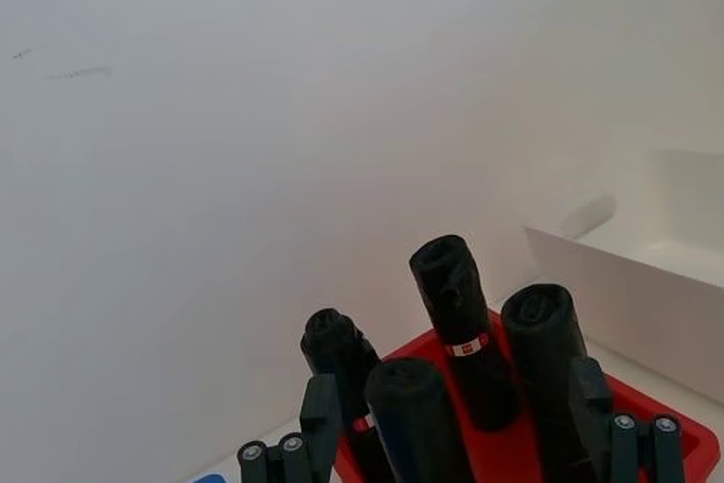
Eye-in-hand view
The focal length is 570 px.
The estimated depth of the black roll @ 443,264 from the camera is 391 mm.
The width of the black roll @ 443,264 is 37 mm.
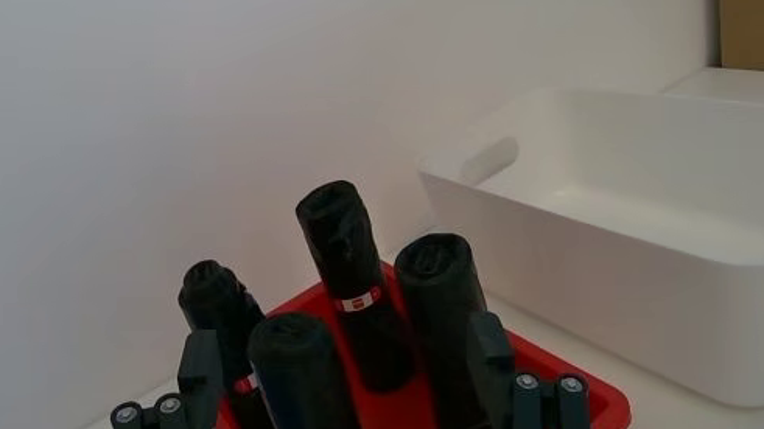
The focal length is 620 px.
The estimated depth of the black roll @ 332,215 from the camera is 392 mm.
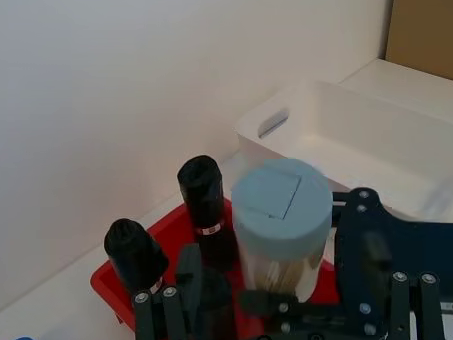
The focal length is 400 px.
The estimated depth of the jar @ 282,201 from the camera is 186 mm.
